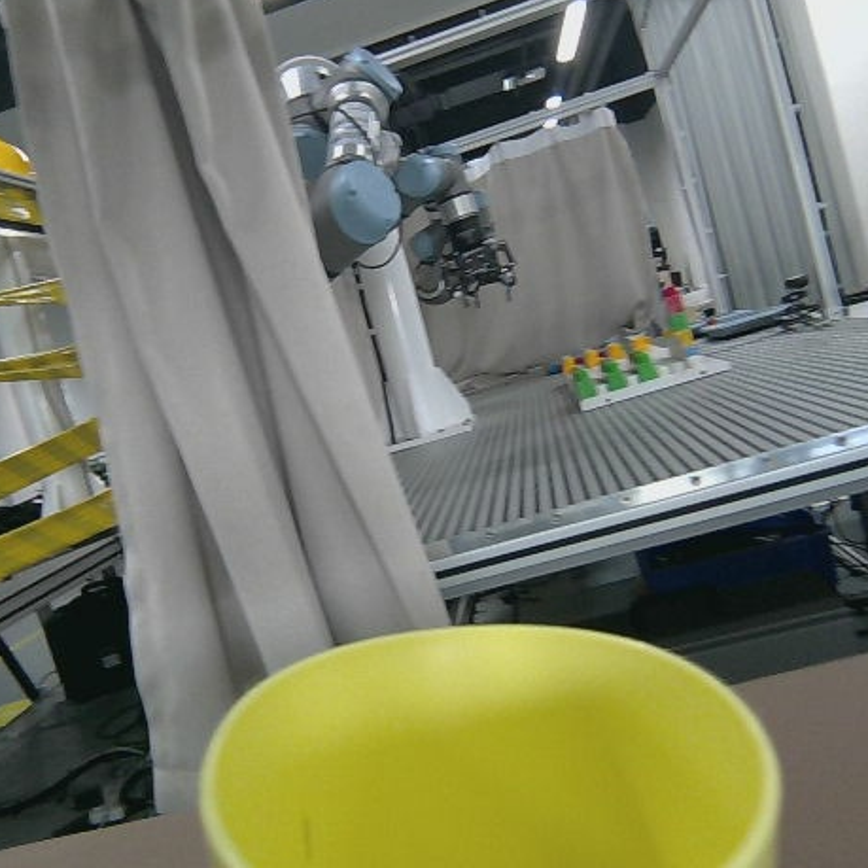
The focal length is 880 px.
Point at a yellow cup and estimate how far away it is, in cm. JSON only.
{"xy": [479, 746], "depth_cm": 16.2}
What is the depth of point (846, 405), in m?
1.114
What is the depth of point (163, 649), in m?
0.982
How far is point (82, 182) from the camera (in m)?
0.968
